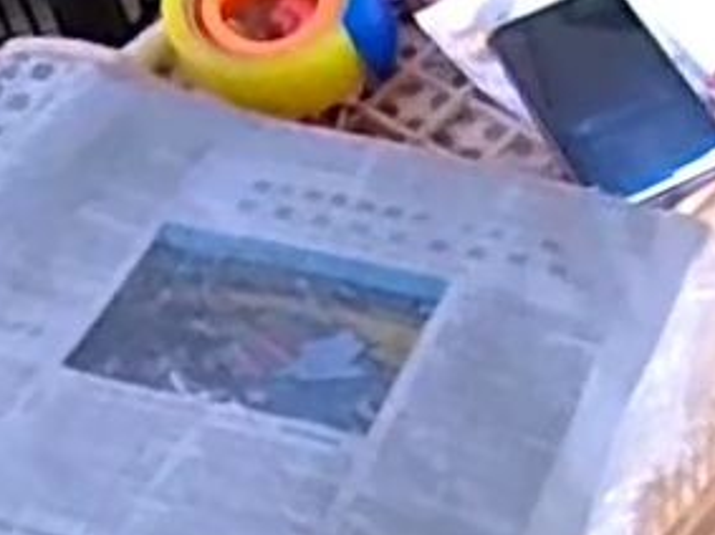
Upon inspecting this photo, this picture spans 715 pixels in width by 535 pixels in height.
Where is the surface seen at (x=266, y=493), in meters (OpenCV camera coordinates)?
(-0.033, 0.084, 0.626)

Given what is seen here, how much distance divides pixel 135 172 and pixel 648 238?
0.233 metres

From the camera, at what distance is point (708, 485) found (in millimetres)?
935

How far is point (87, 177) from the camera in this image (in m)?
0.762

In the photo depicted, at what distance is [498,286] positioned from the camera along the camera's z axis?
2.241 feet

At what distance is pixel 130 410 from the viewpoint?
2.183ft

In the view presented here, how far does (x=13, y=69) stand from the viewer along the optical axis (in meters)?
0.820

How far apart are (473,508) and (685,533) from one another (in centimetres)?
34.5

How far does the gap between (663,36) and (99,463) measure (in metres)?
0.366

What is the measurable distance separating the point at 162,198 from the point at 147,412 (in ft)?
0.409

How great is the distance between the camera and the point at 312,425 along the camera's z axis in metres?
0.645

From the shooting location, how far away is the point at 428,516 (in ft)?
2.020

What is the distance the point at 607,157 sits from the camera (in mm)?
773

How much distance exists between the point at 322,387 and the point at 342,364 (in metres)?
0.013

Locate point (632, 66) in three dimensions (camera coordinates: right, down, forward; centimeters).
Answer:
(13.5, -9.9, 80.5)

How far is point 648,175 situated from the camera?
0.767 metres

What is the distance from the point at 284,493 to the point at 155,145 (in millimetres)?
213

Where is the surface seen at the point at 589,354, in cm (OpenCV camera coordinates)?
(9.2, 3.5, 65.3)
